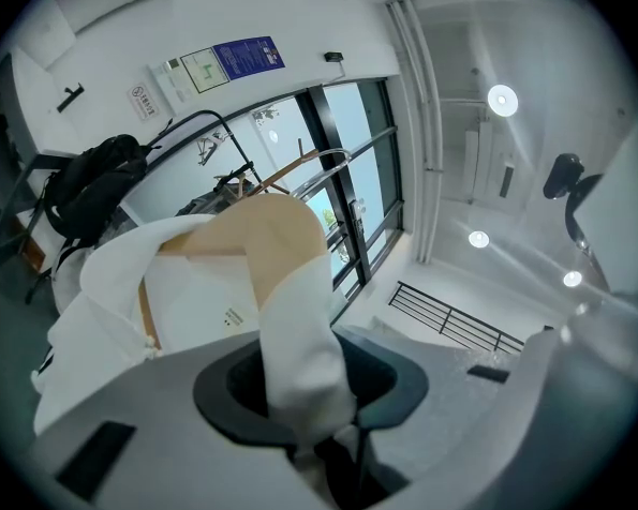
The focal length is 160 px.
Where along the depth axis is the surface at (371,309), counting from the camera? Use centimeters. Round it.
378 centimeters
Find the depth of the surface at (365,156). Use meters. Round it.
2.33 meters
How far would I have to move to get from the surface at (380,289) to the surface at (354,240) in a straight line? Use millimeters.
1829 millimeters
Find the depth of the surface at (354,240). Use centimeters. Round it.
259 centimeters
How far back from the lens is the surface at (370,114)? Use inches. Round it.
83 inches
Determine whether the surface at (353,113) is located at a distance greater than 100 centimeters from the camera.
yes
